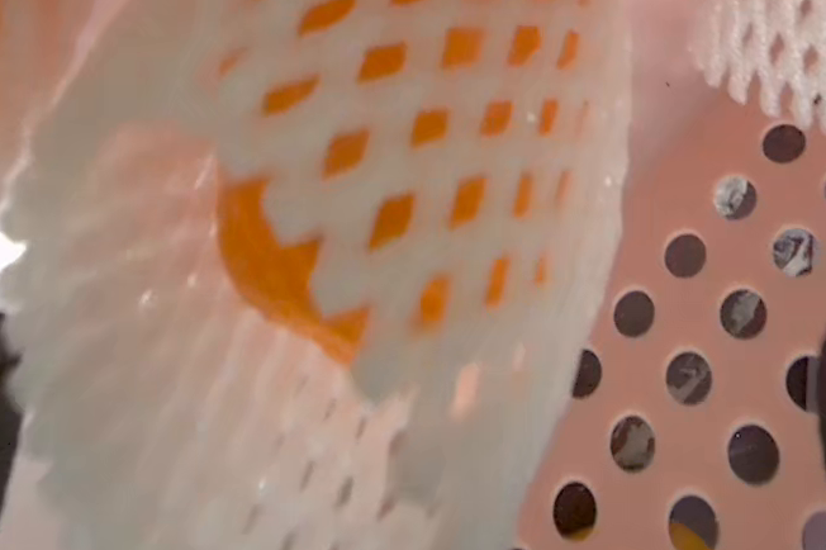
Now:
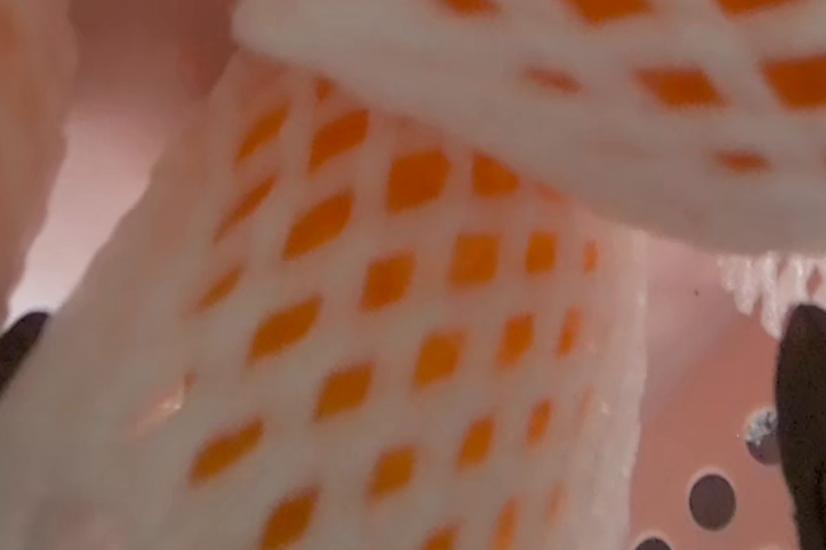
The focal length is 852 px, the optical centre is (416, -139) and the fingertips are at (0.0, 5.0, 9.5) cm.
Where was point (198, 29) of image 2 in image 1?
out of view
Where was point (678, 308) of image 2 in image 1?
[654, 96]
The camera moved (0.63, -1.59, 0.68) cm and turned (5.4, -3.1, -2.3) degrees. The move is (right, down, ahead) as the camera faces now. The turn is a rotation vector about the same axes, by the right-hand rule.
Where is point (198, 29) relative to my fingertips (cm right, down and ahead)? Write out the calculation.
Same point in image 1: out of view, so can't triangulate
Depth ≈ 11.7 cm
Right of the camera = (x - centre x) × depth / focal length = (198 - 416) × 11.7 / 852 = -3.0 cm
Down from the camera = (y - centre y) × depth / focal length = (29 - (-139)) × 11.7 / 852 = 2.3 cm
Offset = (right, down, depth) - fingertips = (-3.0, 2.3, 11.7) - (0.0, 5.0, 9.5) = (-3.0, -2.7, 2.2) cm
Is that point where the fingertips would close? no
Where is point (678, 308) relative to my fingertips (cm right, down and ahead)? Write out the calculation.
Same point in image 1: (654, 96)
Lens distortion: small, but non-square pixels can throw off triangulation
Depth ≈ 16.5 cm
Right of the camera ≈ 5.1 cm
Down from the camera ≈ 8.1 cm
Offset = (right, down, depth) - fingertips = (5.1, 8.1, 16.5) - (0.0, 5.0, 9.5) = (5.1, 3.1, 7.0) cm
Is that point where the fingertips would close? no
